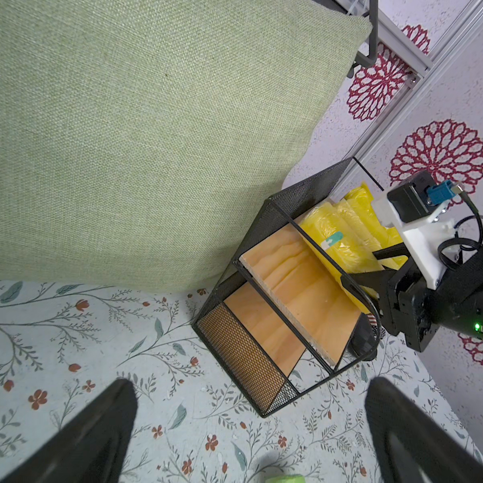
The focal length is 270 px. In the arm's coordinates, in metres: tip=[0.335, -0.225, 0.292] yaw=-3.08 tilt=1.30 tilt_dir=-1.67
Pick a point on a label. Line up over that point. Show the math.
Label: at (334, 238)
Spot straight below the gripper: (120, 482)
Gap right in the image ~ 0.153 m
Gap up in the image ~ 0.213 m
Image right, in the arm's axes = (cos(yaw), sin(yaw)) = (cos(-3.08), sin(-3.08)) = (-0.998, -0.062)
Image up, in the arm's axes = (-sin(yaw), cos(yaw)) = (0.062, -0.998)
Move = gap right * image right + gap up * image up = 0.153 * (-0.998, -0.062) + 0.213 * (0.062, -0.998) = (-0.139, -0.222) m
Goal = tip + move = (0.335, -0.225) + (-0.139, -0.222) = (0.196, -0.447) m
Length of the move = sqrt((-0.139)**2 + (-0.222)**2) = 0.262 m
Already lined up (within 0.02 m)? 0.262 >= 0.02, so no
